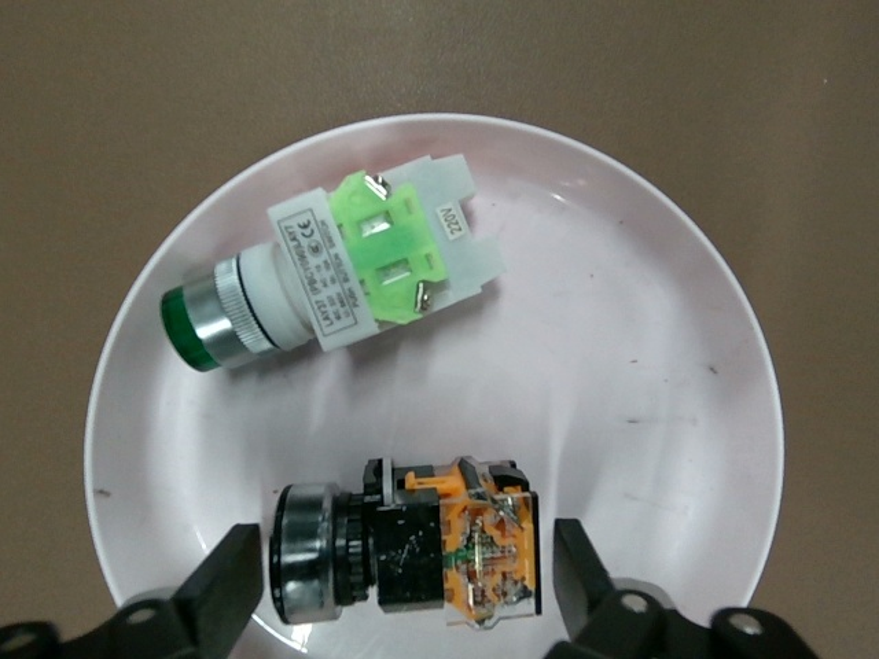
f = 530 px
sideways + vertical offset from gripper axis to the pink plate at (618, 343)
right: 2.4 inches; up: 2.4 inches

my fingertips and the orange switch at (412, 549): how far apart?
1.4 inches

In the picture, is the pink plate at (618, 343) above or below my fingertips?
above

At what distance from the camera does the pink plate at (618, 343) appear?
6.1 inches

